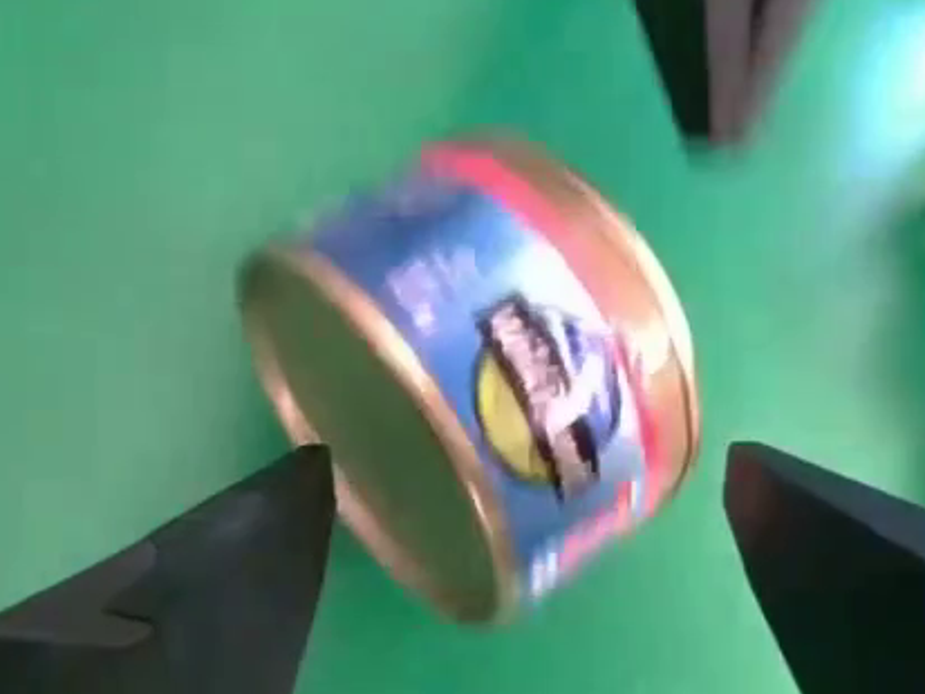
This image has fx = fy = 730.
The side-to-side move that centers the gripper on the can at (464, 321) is 0.01 m left.
